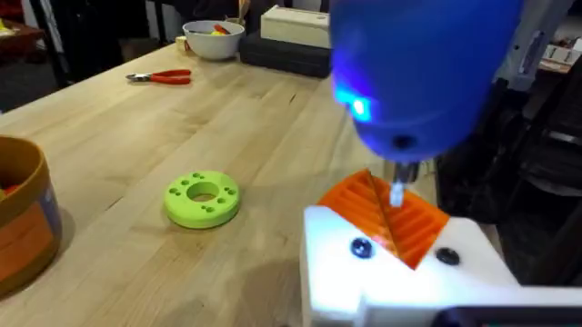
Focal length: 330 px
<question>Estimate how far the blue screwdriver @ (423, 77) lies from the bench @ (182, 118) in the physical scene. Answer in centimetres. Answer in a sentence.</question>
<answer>The direct distance between the bench @ (182, 118) and the blue screwdriver @ (423, 77) works out to 56 centimeters.</answer>
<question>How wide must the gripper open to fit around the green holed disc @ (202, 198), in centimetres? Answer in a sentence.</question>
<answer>In reality, the green holed disc @ (202, 198) is 8 centimeters wide.</answer>
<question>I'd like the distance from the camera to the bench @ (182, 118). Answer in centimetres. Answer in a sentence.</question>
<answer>Seen from the camera, the bench @ (182, 118) lies at a depth of 59 centimeters.</answer>
